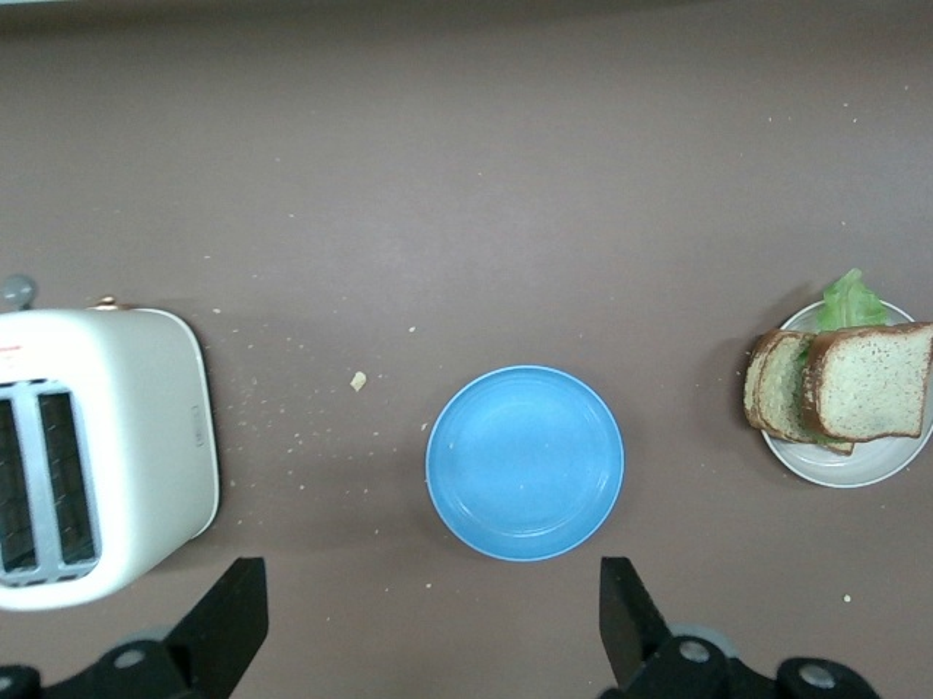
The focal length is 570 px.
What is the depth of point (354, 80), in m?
0.56
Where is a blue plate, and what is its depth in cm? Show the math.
Position in the image: (526, 455)
Endpoints: (455, 533), (595, 393)
Span in the image = sqrt((595 - 455)^2 + (533 - 393)^2) = 198 px
True span ≈ 20.0 cm
Distance from the camera = focal length * true span / span in the image = 570 * 20.0 / 198 = 57.6 cm
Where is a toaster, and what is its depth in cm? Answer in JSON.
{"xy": [108, 452], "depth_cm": 40.8}
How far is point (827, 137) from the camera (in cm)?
58.5
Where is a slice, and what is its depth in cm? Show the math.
Position in the image: (866, 374)
Endpoints: (867, 328), (867, 440)
Span in the image = 440 - 328 = 112 px
True span ≈ 10.7 cm
Distance from the camera = focal length * true span / span in the image = 570 * 10.7 / 112 = 54.5 cm
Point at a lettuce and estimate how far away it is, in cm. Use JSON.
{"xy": [850, 305], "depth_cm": 55.2}
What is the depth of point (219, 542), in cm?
57.6
